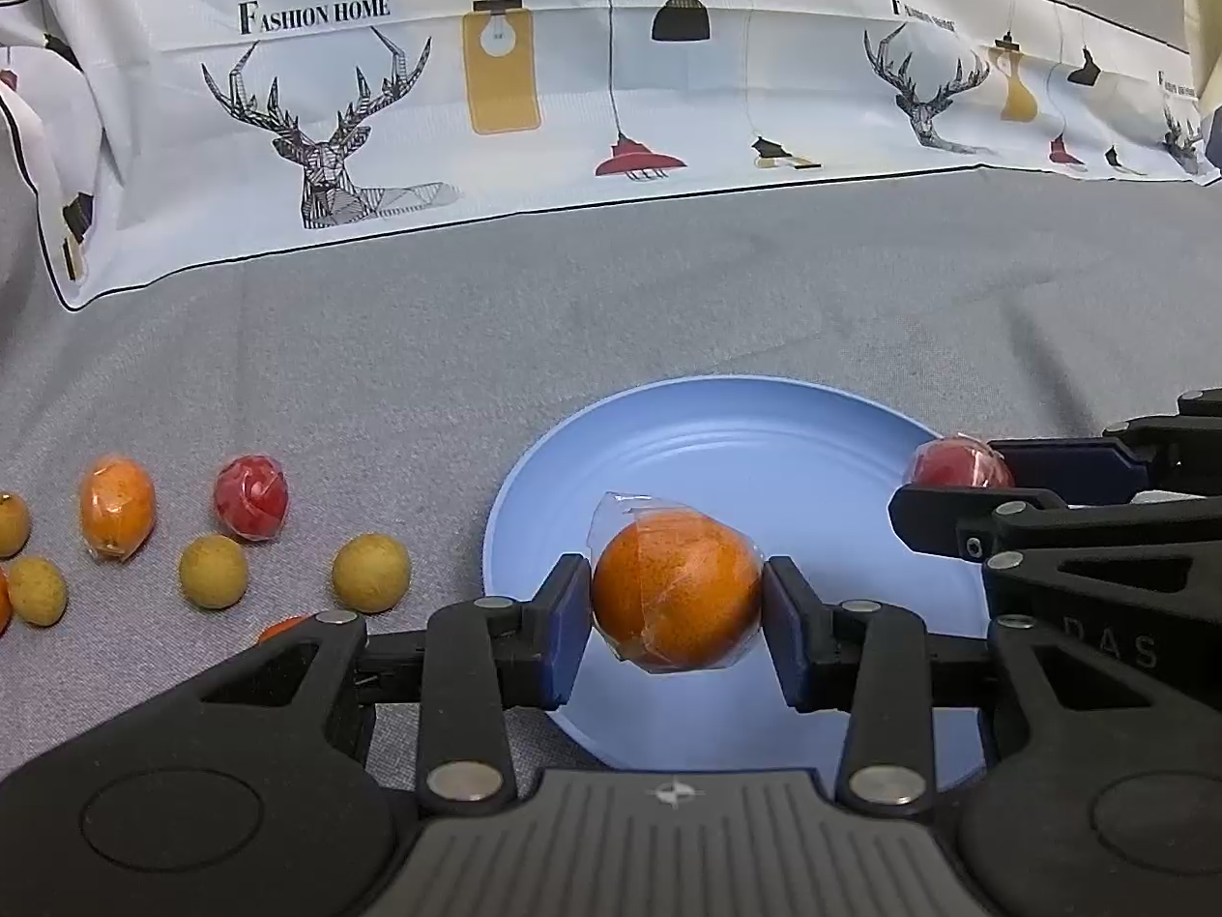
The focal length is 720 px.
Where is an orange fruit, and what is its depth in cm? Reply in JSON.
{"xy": [678, 583], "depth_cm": 14.5}
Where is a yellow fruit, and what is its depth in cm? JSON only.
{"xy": [371, 571], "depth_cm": 22.2}
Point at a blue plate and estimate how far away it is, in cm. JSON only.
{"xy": [800, 466], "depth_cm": 30.7}
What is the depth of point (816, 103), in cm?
69.4
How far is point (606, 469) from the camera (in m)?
0.29
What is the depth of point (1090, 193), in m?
0.73
